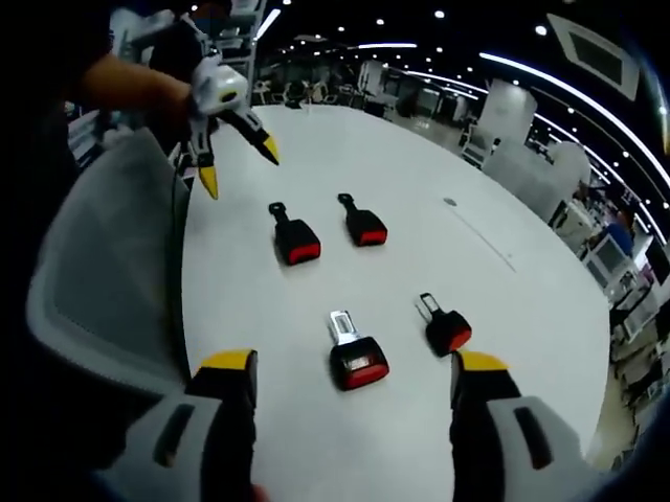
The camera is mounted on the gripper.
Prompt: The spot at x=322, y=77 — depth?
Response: From where the picture was taken, the spot at x=322, y=77 is about 3749 millimetres away.

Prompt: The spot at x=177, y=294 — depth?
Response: From where the picture was taken, the spot at x=177, y=294 is about 248 millimetres away.

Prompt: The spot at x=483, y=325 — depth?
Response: From where the picture was taken, the spot at x=483, y=325 is about 266 millimetres away.

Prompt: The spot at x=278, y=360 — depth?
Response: From where the picture was taken, the spot at x=278, y=360 is about 202 millimetres away.

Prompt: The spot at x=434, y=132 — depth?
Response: From where the picture was taken, the spot at x=434, y=132 is about 3996 millimetres away.

